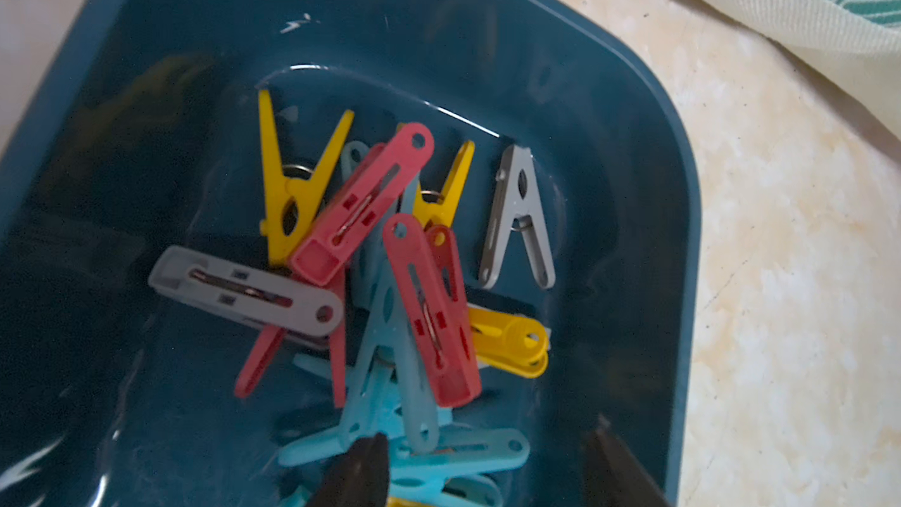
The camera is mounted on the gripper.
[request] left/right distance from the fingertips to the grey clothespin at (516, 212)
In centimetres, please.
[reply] 1.4 cm right.
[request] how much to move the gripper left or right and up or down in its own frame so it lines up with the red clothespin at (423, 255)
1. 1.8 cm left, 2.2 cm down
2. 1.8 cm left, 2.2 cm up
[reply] 2.
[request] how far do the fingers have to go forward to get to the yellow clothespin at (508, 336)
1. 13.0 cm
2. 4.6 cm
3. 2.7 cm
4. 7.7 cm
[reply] 2.
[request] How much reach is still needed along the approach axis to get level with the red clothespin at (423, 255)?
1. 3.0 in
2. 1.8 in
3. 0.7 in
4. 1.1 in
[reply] 2.
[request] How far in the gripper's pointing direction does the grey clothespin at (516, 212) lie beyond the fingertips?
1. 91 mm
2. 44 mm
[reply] 1.
